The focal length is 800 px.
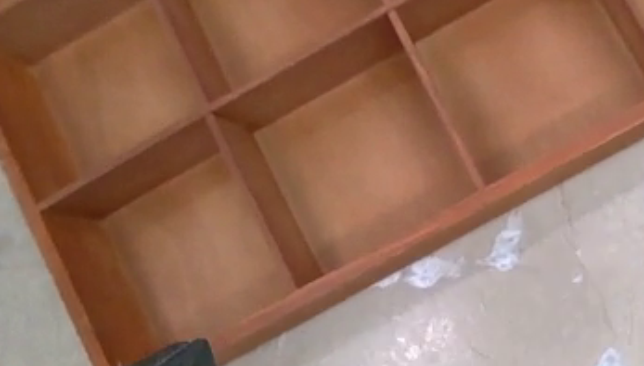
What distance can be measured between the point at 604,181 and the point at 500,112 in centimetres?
5.6

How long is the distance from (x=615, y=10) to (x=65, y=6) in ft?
0.795

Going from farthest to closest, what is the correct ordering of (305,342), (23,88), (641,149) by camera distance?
1. (23,88)
2. (305,342)
3. (641,149)

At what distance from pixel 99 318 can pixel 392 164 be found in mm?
139

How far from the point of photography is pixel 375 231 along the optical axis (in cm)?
36.2

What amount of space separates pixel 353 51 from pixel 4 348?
0.219 metres

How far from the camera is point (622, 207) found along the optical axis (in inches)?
13.10

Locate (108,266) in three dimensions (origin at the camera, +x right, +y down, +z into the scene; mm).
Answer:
(-92, 38, 382)

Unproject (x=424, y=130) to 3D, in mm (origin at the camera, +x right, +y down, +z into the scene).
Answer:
(47, -23, 361)

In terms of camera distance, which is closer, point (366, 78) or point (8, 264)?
point (366, 78)

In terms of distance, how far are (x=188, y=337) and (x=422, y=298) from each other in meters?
0.108

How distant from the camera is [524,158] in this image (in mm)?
347

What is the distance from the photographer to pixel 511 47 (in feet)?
1.165

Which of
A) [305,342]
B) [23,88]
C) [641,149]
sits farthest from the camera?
[23,88]

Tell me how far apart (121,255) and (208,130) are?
79mm

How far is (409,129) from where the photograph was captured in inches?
14.30

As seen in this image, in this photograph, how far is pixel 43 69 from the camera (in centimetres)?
41.8

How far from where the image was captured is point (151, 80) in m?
0.401

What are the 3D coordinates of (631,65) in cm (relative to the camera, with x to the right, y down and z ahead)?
(13.6, -5.2, 33.7)

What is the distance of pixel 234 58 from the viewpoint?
1.283 ft

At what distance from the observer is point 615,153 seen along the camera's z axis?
33.1cm

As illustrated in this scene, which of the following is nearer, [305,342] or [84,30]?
[305,342]
